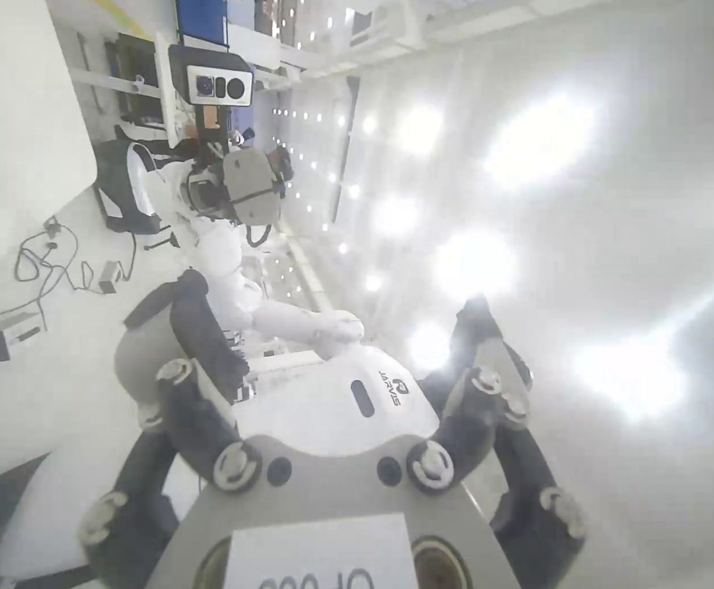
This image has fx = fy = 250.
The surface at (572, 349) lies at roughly 3.155 meters from the camera.
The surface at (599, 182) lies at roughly 2.855 meters from the camera.
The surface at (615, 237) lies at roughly 2.803 meters from the camera.
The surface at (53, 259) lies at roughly 1.311 meters from the camera.
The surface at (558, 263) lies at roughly 3.182 meters from the camera.
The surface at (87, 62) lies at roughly 1.683 meters from the camera.
